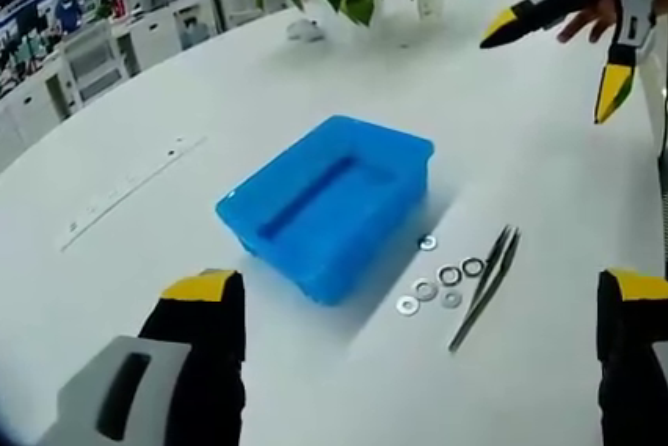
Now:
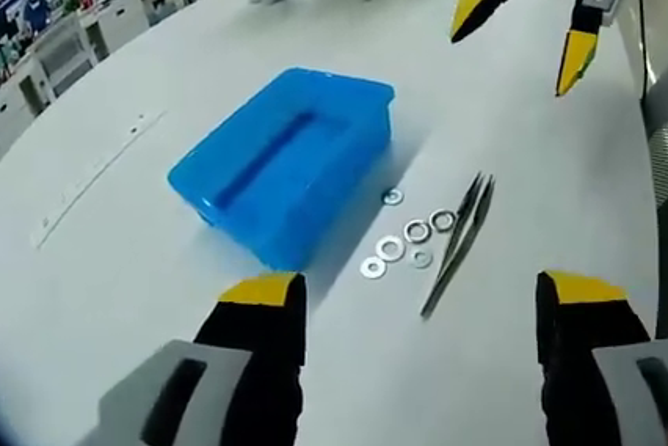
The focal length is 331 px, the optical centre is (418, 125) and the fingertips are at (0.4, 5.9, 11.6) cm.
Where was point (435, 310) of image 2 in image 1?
[462, 344]
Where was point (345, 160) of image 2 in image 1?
[387, 208]
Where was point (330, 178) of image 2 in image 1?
[372, 222]
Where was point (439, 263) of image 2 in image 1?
[468, 303]
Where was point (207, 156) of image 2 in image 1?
[255, 191]
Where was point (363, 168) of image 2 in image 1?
[401, 216]
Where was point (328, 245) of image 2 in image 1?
[366, 283]
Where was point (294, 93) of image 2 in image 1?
[338, 139]
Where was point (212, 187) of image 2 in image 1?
[257, 219]
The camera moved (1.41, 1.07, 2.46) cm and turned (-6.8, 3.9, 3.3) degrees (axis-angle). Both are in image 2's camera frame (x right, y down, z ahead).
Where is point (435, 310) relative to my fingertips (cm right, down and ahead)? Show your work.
In image 1: (462, 344)
Lens distortion: too large to triangulate
Estimated depth ~ 17.8 cm
Right of the camera ~ 1.0 cm
Down from the camera ~ 11.2 cm
From the fingertips = (right, down, depth) - fingertips = (1.0, 11.2, 17.8) - (0.4, 5.9, 11.6) = (0.6, 5.3, 6.2) cm
Would closing now pinch that exact spot? no
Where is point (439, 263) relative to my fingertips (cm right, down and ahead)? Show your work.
In image 1: (468, 303)
Lens distortion: too large to triangulate
Estimated depth ~ 20.4 cm
Right of the camera ~ 1.4 cm
Down from the camera ~ 9.0 cm
From the fingertips = (right, down, depth) - fingertips = (1.4, 9.0, 20.4) - (0.4, 5.9, 11.6) = (1.0, 3.1, 8.8) cm
Would closing now pinch that exact spot? no
